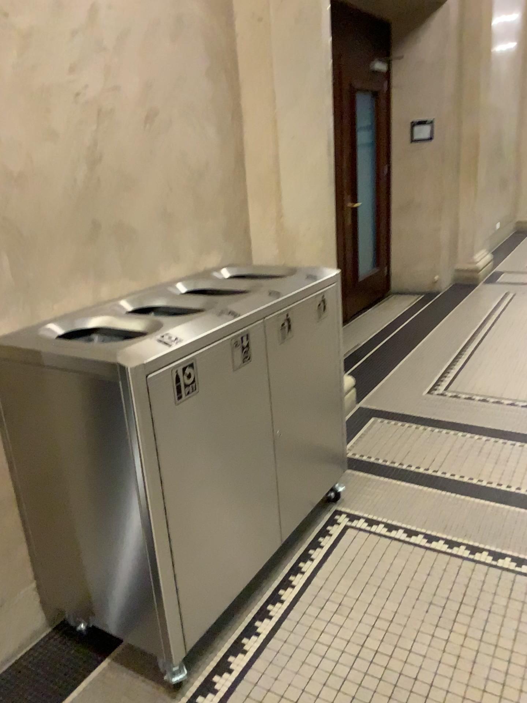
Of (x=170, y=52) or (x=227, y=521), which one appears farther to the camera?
(x=170, y=52)

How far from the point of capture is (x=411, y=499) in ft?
8.15

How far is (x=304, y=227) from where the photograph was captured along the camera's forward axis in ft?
9.56

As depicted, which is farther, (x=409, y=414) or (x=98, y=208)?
(x=409, y=414)

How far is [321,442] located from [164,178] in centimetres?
119

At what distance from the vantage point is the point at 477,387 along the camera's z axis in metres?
3.56

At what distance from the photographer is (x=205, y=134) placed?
2428 mm

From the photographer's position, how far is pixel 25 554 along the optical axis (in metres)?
1.85

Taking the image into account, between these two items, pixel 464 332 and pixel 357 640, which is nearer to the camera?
pixel 357 640

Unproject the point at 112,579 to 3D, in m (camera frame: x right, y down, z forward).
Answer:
(-0.43, 0.65, 1.65)

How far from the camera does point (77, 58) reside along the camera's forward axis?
6.01 ft

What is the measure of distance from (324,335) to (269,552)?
0.82m

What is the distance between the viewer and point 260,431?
6.26 feet

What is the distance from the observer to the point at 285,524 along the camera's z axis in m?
2.14

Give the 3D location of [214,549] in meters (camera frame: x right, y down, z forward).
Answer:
(-0.15, 0.59, 1.74)

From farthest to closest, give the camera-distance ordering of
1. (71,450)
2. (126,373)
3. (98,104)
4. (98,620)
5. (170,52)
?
(170,52), (98,104), (98,620), (71,450), (126,373)

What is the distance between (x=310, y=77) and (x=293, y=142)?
376 mm

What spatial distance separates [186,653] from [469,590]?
3.12 feet

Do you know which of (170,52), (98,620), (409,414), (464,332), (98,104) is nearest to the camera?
(98,620)

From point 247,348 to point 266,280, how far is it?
60 cm

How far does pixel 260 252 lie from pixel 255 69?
79 cm

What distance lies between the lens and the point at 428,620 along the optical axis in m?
1.85

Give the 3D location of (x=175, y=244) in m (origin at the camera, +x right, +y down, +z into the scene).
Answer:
(-0.36, -0.42, 2.34)
